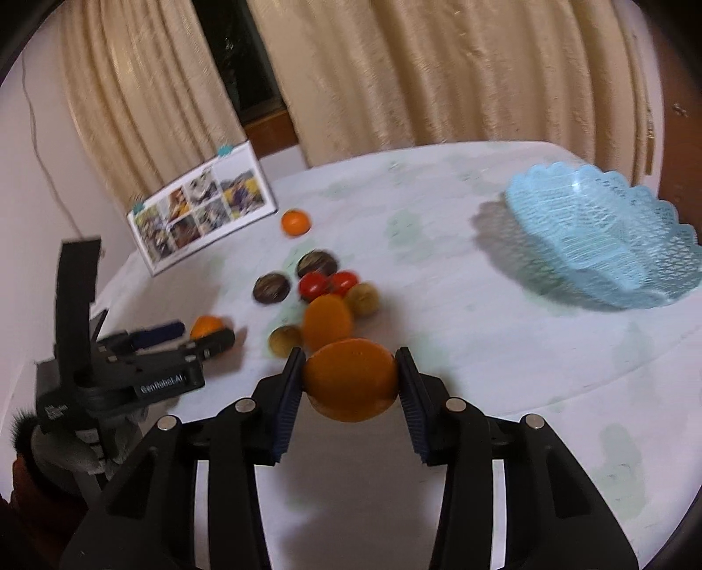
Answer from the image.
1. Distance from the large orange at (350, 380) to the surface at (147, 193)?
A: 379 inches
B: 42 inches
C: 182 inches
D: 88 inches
B
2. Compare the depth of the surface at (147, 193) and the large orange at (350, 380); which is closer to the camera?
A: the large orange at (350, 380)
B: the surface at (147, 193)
A
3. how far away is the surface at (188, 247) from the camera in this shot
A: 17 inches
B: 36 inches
A
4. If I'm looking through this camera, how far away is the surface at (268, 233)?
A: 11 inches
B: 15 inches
B
